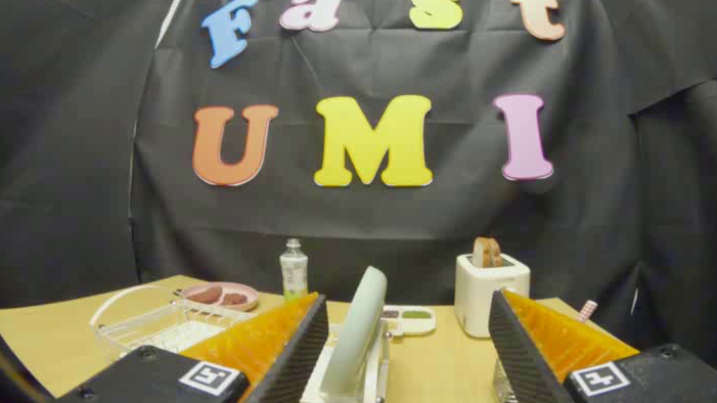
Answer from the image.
If I'm looking through this camera, how far away is pixel (242, 77) in inches? Round it. Number only.
40

If I'm looking through this camera, how far away is pixel (677, 54) in inches? Round it. Number only.
18

If I'm looking through this camera, how far away is pixel (589, 128) in inches? Round it. Number only.
32

If I'm looking through this camera, how far away is pixel (318, 170) in inches? Round it. Number only.
38

If I'm looking through this camera, how far away is pixel (588, 204) in inches? Round it. Number only.
32

If I'm looking through this camera, how far away is pixel (587, 167) in inches? Round it. Number only.
33

Depth to pixel (581, 94), please. [inches] Round it. Number only.
33

